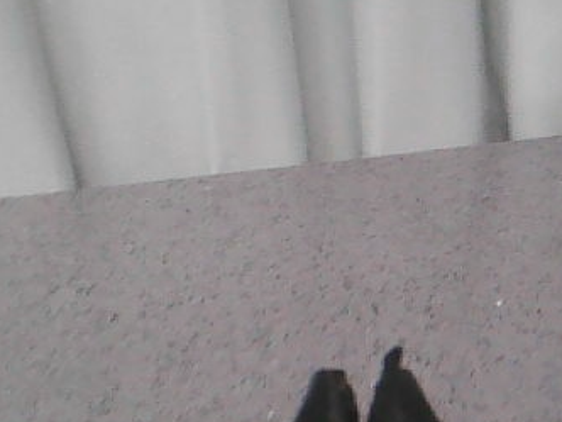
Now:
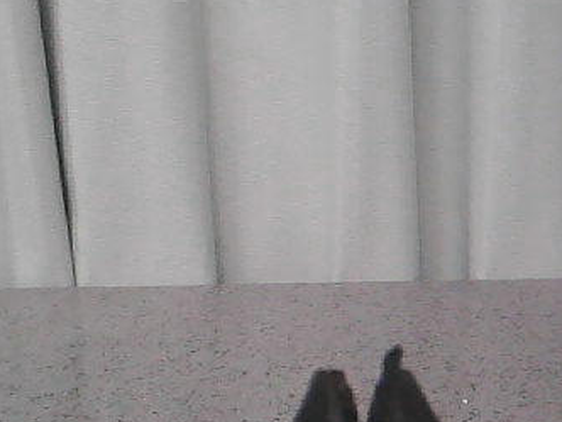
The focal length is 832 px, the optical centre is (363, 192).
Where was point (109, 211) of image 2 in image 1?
out of view
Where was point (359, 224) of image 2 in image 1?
[235, 109]
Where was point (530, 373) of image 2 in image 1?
[436, 282]
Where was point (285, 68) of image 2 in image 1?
out of view
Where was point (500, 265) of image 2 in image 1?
[394, 132]
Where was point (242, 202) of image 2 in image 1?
[94, 91]
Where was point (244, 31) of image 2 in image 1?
out of view
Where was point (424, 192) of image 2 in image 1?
[305, 63]
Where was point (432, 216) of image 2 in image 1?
[317, 88]
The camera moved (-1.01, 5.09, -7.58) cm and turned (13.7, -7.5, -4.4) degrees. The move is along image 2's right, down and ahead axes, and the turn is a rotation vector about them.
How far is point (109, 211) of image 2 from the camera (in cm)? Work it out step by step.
Same point in image 1: out of view, so can't triangulate
Estimated depth ~ 62.6 cm
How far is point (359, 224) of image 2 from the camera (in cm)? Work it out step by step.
Same point in image 1: (235, 109)
Lens distortion: small
Corrected for the turn = (235, 109) rotated by (-13.7, 7.5, 4.4) degrees = (344, 304)
Shift in y = 304 - 224 = 80 px
Pixels from centre = 304 - 192 = 112 px
Depth = (focal length * move down - pixels from centre * move ahead) / shift = (832 * 5.09 - 112 * (-7.58)) / 80 = (4234.88 - (-848.96)) / 80 = 5083.84 / 80 = 63.5 cm
